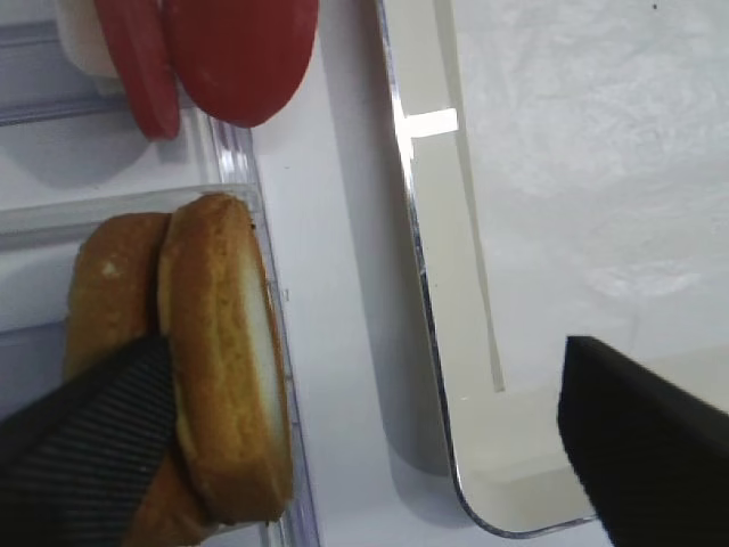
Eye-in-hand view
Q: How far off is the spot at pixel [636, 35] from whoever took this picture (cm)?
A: 24.7 cm.
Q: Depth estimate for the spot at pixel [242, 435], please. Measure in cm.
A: 12.4 cm.
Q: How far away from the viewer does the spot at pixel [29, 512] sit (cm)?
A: 7.2 cm.
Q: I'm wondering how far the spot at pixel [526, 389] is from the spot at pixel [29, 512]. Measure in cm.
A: 21.0 cm.
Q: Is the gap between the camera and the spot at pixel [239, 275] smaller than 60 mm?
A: No.
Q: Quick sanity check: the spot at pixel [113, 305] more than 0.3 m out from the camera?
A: No.
